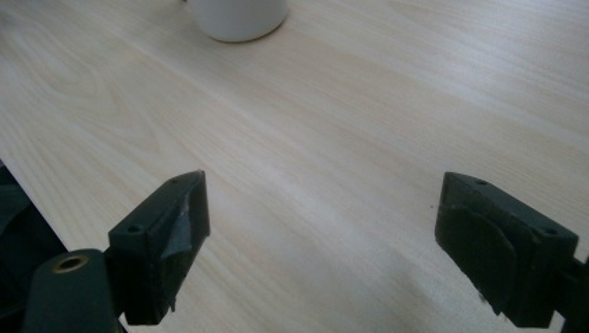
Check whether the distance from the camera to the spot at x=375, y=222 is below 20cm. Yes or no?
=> yes
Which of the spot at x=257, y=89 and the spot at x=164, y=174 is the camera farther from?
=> the spot at x=257, y=89
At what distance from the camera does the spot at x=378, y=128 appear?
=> 16.6cm
